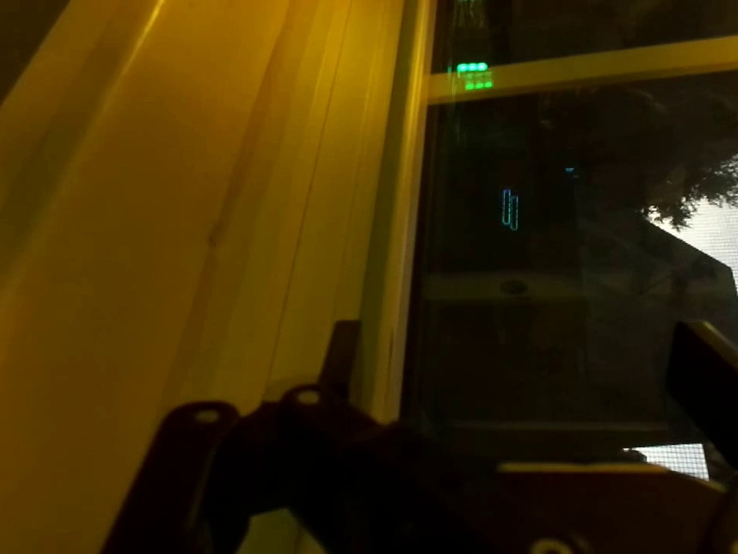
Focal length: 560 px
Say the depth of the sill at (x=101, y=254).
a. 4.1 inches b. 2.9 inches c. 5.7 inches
c. 5.7 inches
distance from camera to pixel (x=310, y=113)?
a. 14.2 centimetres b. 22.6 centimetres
b. 22.6 centimetres
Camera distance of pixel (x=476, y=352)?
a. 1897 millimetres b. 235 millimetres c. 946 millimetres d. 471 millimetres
b. 235 millimetres
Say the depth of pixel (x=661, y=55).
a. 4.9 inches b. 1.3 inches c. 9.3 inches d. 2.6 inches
c. 9.3 inches
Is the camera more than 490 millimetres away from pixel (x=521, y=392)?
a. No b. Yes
a. No
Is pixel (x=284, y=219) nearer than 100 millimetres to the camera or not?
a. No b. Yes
a. No
